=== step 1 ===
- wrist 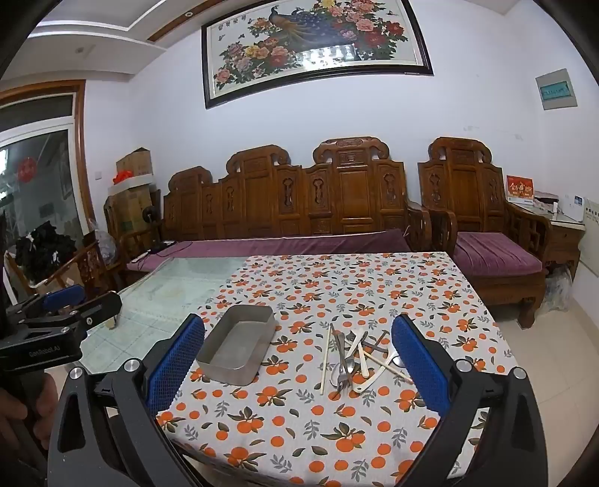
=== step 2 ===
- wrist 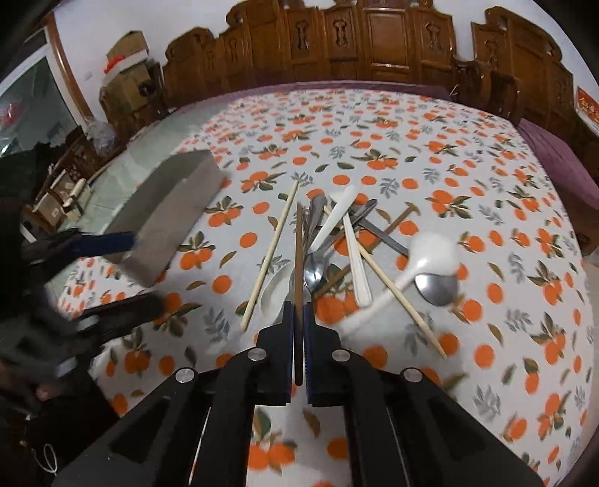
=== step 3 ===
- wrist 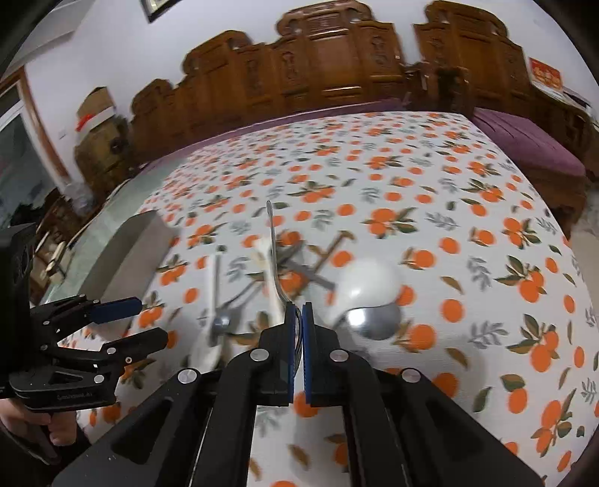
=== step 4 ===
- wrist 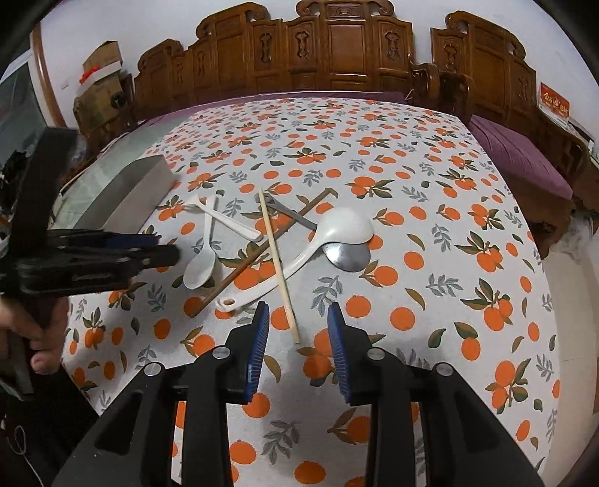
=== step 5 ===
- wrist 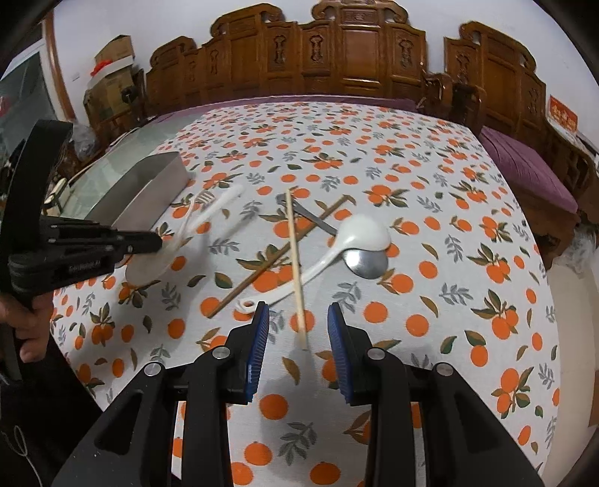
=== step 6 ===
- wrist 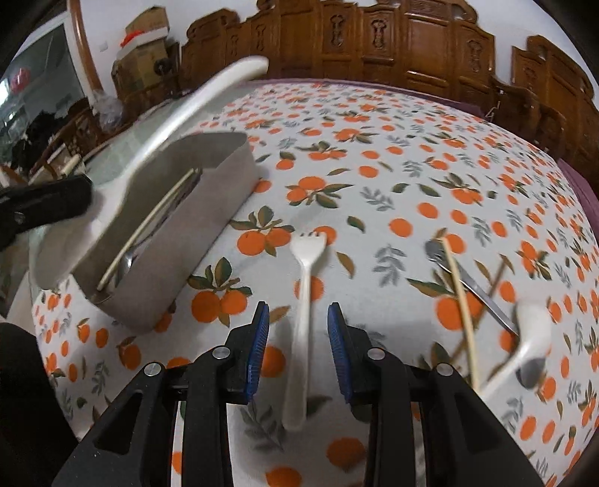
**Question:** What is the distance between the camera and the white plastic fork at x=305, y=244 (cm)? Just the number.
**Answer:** 17.7

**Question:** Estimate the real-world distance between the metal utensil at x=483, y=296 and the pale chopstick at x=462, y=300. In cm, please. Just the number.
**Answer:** 2.4

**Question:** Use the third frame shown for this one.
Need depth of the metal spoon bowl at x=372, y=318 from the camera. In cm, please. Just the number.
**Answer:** 16.2

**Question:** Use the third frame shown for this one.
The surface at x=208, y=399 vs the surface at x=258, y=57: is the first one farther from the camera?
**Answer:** No

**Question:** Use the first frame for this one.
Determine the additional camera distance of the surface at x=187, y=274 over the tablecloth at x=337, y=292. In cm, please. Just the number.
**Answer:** 26.5

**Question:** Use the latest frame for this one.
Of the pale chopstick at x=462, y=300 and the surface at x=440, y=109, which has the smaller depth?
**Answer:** pale chopstick at x=462, y=300

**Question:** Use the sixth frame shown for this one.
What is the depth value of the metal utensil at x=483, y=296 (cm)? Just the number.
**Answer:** 13.3

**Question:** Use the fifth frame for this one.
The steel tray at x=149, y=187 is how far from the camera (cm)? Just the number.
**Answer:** 26.9

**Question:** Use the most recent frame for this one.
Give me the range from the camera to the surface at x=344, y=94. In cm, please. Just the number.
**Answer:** 42.2

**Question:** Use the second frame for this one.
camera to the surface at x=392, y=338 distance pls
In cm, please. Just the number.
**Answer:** 16.0

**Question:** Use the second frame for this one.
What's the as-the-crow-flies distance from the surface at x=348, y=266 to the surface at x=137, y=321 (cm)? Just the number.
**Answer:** 17.0

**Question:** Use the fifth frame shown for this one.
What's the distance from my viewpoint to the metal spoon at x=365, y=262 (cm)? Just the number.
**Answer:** 20.9

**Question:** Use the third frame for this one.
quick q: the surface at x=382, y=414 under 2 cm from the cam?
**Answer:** No

